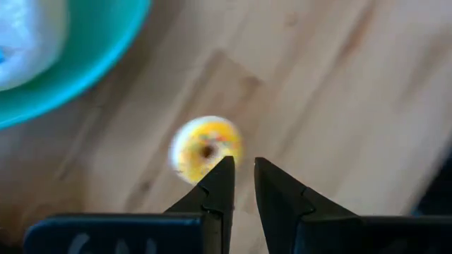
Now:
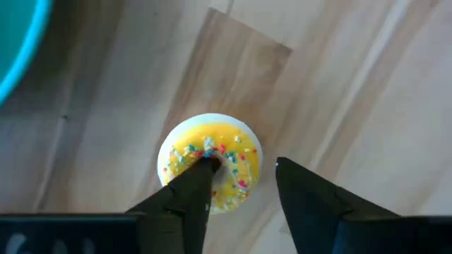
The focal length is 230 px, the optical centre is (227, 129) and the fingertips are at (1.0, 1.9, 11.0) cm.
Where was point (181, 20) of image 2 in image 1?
[197, 55]
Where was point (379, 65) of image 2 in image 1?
[320, 92]
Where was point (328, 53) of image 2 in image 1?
[285, 84]
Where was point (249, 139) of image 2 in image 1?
[236, 134]
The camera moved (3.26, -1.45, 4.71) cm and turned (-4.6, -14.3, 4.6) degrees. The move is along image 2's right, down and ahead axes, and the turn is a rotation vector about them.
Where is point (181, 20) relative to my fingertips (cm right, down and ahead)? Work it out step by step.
Match in image 1: (197, 55)
Lens distortion: small
Without the rotation = (197, 55) rotated by (4.6, 14.3, -4.6) degrees = (248, 35)
Parallax in x = 248 - 181 = 67 px
Pixels from centre = 248 - 227 = 21 px
Depth = (focal length × move right - pixels from centre × move ahead) / parallax = (230 × 3.26 - 21 × 4.71) / 67 = (749.8 - 98.91) / 67 = 650.89 / 67 = 9.7 cm
Right of the camera = (x - centre x) × depth / focal length = (181 - 227) × 9.7 / 230 = -1.9 cm
Down from the camera = (y - centre y) × depth / focal length = (20 - 129) × 9.7 / 230 = -4.6 cm
Offset = (right, down, depth) - fingertips = (-1.9, -4.6, 9.7) - (1.0, 1.9, 11.0) = (-2.9, -6.5, -1.3) cm
Would closing now pinch that exact spot? no
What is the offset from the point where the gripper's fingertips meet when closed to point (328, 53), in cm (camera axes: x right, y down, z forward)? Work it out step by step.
Match in image 1: (285, 84)
Lens distortion: small, but the point shifts too little to triangulate reliably
Depth ≈ 11.6 cm
Right of the camera = (x - centre x) × depth / focal length = (328 - 227) × 11.6 / 230 = 5.1 cm
Down from the camera = (y - centre y) × depth / focal length = (53 - 129) × 11.6 / 230 = -3.8 cm
Offset = (right, down, depth) - fingertips = (5.1, -3.8, 11.6) - (1.0, 1.9, 11.0) = (4.1, -5.7, 0.6) cm
Would closing now pinch that exact spot? no
